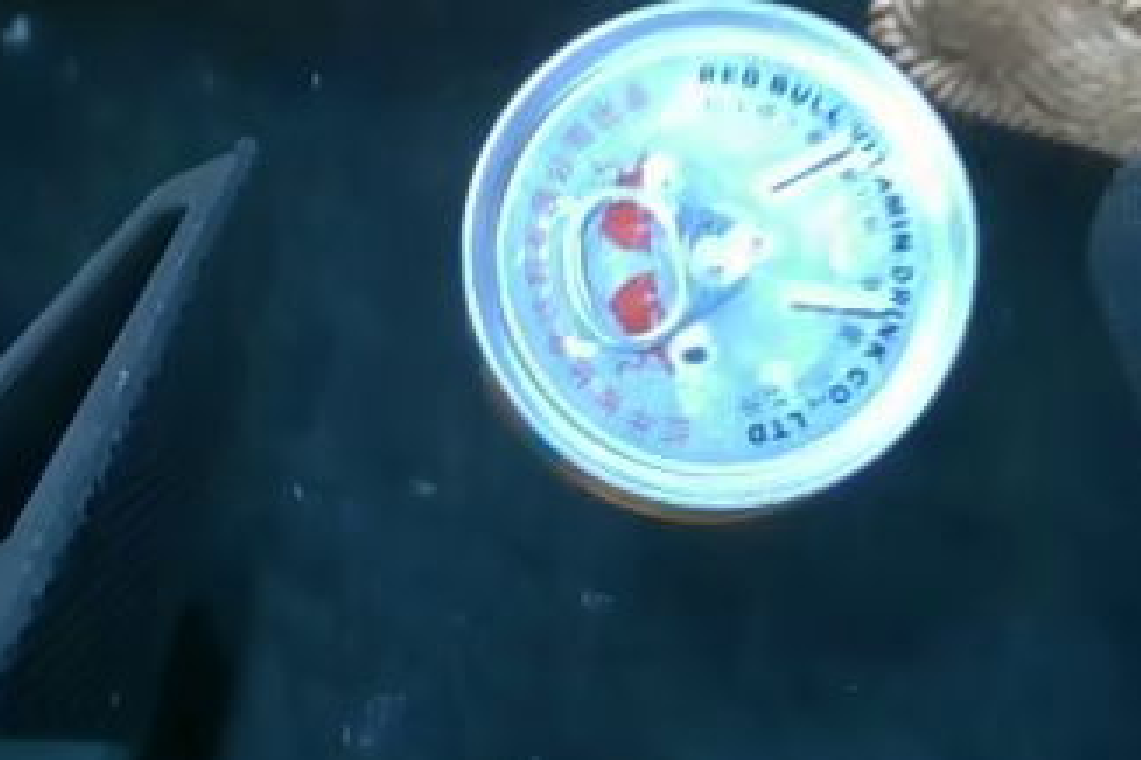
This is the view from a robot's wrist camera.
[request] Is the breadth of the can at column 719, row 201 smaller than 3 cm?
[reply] No
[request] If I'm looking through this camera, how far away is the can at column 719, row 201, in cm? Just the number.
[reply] 13.3
